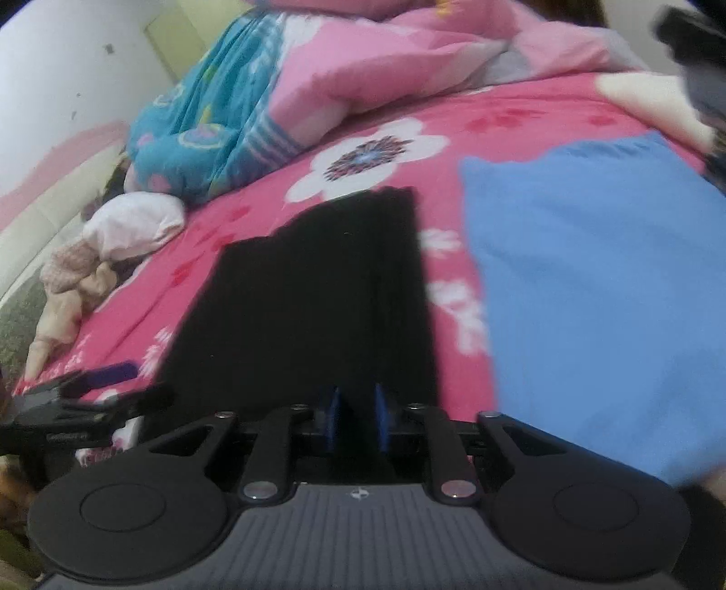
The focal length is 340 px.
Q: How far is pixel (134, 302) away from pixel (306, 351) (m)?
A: 0.441 m
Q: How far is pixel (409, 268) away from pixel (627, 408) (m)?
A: 0.151 m
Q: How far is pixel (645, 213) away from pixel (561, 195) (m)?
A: 0.062 m
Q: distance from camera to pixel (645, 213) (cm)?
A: 14.4 cm
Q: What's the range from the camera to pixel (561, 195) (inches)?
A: 7.5 in
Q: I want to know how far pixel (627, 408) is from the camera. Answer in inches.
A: 3.8 in
